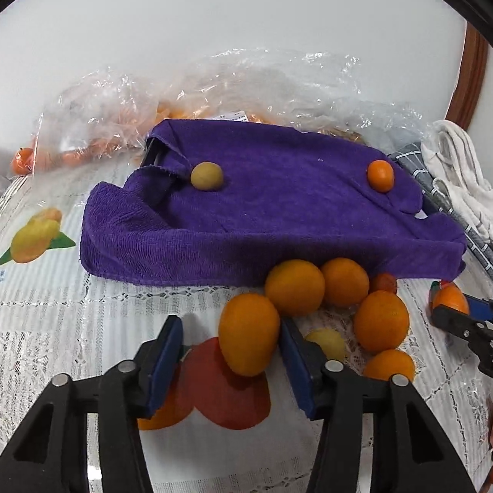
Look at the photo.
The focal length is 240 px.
Operator: If the small yellow-green fruit at (x=332, y=343) were shoved to the left across the picture, would it head toward the edge or the middle?
Robot: the middle
Operator: Quick one: tapping the small orange at (x=381, y=174) to move it nearer the small round brown-yellow fruit at (x=206, y=176). right or left side, as seen in the image?
Robot: right
Operator: Does nudging the small orange at (x=381, y=174) on its left side, as the camera sees it, move it closer or farther, relative to the small round brown-yellow fruit at (x=206, y=176)?
Robot: farther
Operator: With scissors working up from the picture's bottom, which of the small yellow-green fruit at (x=332, y=343) or the small round brown-yellow fruit at (x=206, y=176) do they reach first?
Robot: the small yellow-green fruit
Operator: Which way does the small yellow-green fruit at (x=332, y=343) travel if it's shoved outward, away from the photo's middle, right or left?
Robot: right
